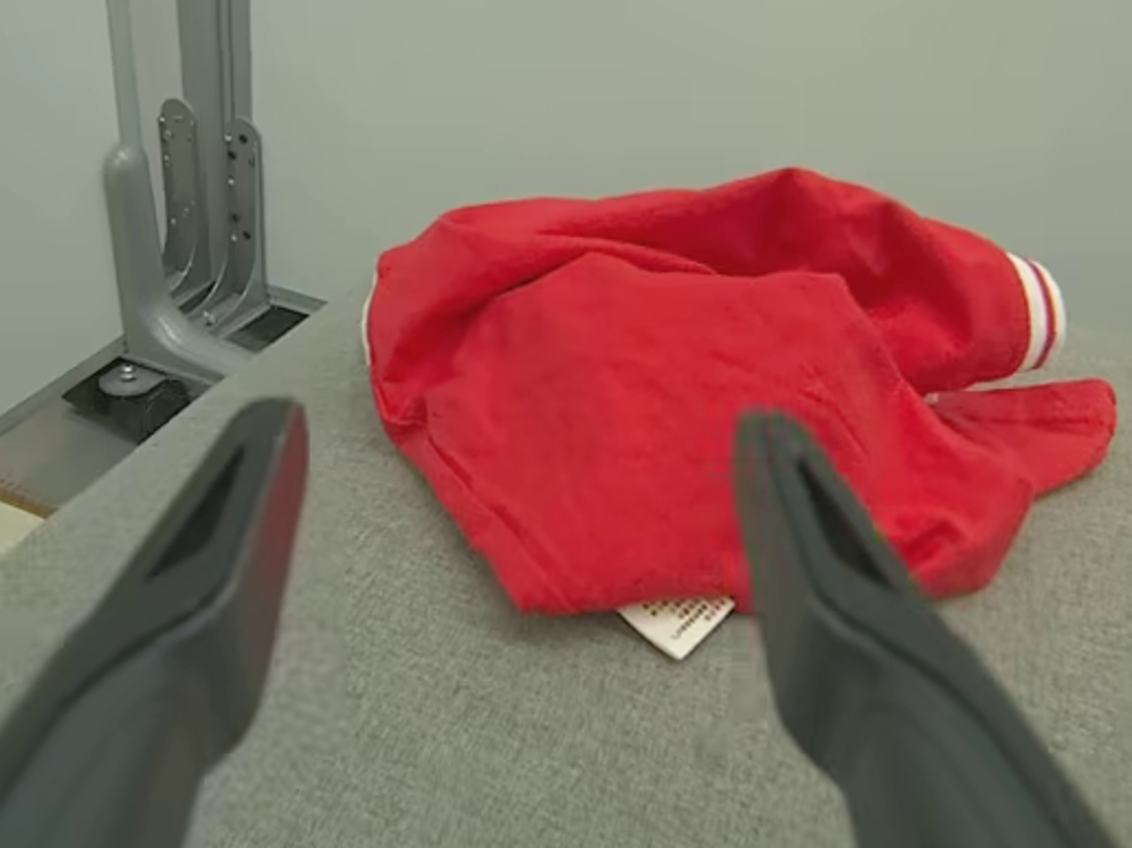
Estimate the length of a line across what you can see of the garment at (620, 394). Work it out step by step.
True size ≈ 19.1 cm
Edge pixels: (377, 408), (1014, 374)
Apparent size = √((1014 − 377)² + (408 − 374)²) = 638 px
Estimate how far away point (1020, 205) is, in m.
0.660
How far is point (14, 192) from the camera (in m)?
0.702
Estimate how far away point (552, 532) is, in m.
0.268
